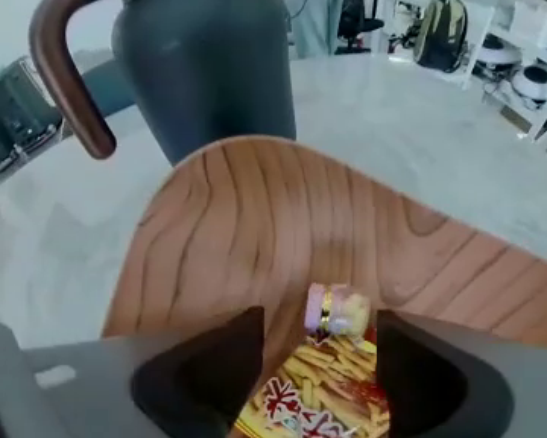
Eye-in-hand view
The camera is separated from the point at (515, 73) by 736 mm.
In the real scene, the point at (436, 15) and the point at (456, 66) are separated by 322 mm, point to point.
The point at (456, 66) lies at roughly 883 mm from the camera.
The 3D distance between the point at (479, 79) and the point at (459, 50) comes to 363 mm.
The distance between the camera and the point at (409, 32) comes out to 1441 mm.
The point at (436, 15) has a depth from the camera of 731 mm.
Along the camera's viewing axis, the point at (459, 50) is 813 mm out.
The depth of the point at (479, 79) is 969 mm.
